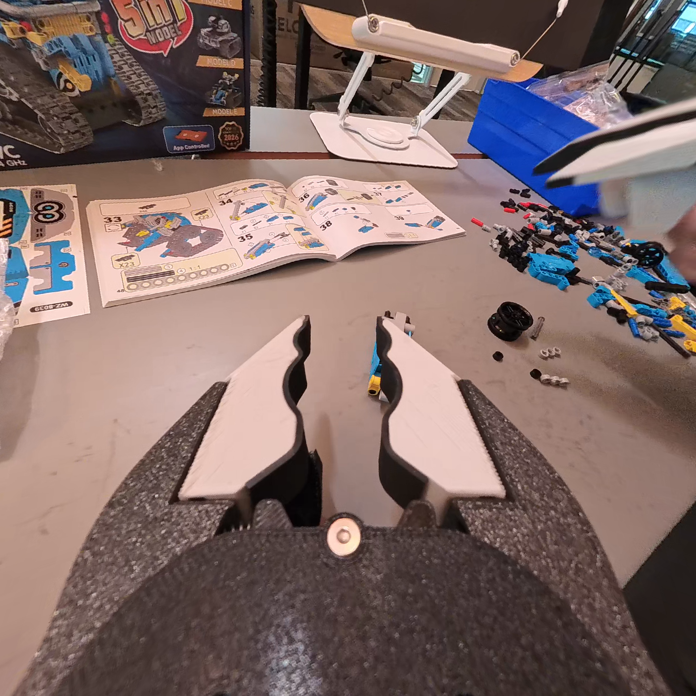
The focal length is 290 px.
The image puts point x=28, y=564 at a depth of 12 centimetres.
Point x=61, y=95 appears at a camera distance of 25 centimetres.
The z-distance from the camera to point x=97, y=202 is 26 centimetres.
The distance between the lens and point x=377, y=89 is 242 centimetres.
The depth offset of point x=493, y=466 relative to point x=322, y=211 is -24 centimetres.
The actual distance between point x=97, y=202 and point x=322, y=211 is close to 20 centimetres.
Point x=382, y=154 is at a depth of 45 centimetres.
